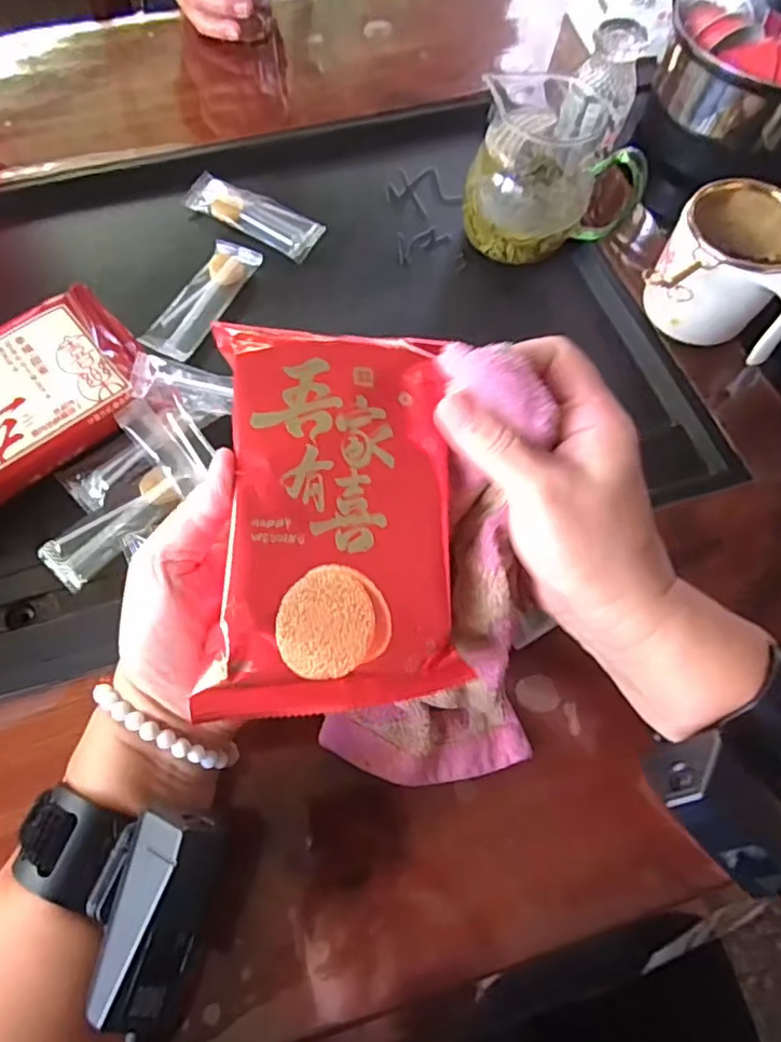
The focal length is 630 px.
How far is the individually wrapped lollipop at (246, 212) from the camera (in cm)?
49.2
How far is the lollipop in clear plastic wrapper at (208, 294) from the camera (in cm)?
45.0
